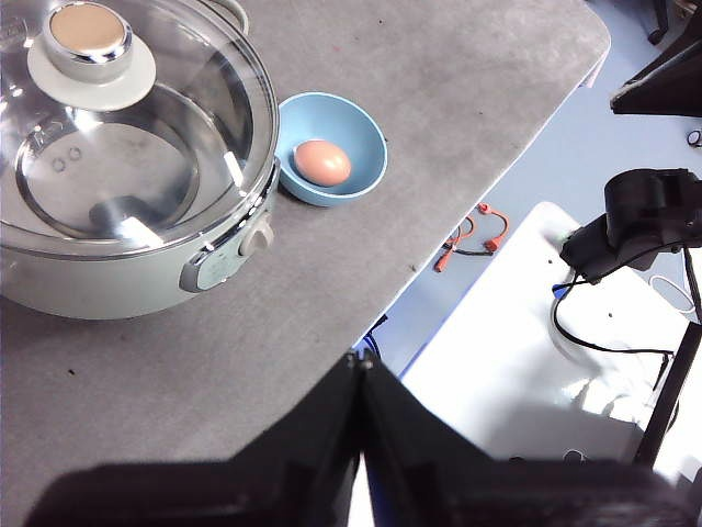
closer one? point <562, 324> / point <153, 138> point <153, 138>
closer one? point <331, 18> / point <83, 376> point <83, 376>
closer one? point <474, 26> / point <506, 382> point <506, 382>
